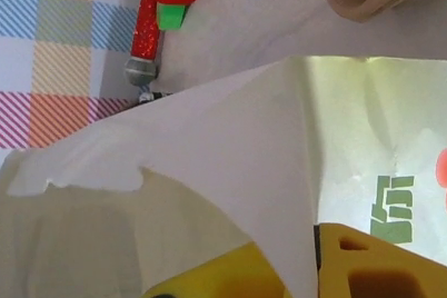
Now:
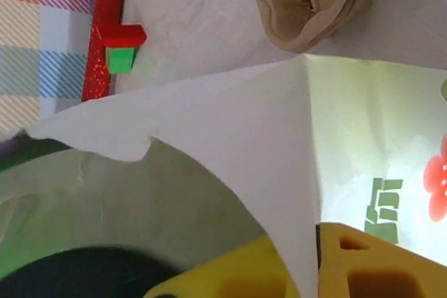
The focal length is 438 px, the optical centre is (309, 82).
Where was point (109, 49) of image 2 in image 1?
[160, 5]
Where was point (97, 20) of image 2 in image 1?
out of view
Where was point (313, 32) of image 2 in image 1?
[378, 2]
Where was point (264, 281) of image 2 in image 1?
on the gripper
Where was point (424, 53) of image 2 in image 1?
out of view
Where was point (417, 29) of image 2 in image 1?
out of view
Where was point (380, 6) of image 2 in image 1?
out of view
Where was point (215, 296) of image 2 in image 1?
on the gripper
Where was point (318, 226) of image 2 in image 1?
on the gripper
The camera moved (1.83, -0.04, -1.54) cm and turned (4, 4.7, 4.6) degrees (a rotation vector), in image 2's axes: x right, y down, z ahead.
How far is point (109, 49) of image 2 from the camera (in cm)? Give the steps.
Match in image 1: (160, 5)
Lens distortion: small
Corrected for the turn = (160, 5) rotated by (-4, -4.7, -4.6) degrees = (116, 48)
Disparity in x = 116 − 109 = 7 px, too small to triangulate
Depth by eye ≈ 63.9 cm
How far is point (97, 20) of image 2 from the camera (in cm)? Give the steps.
Match in image 1: out of view, so can't triangulate
Depth by eye ≈ 69.3 cm
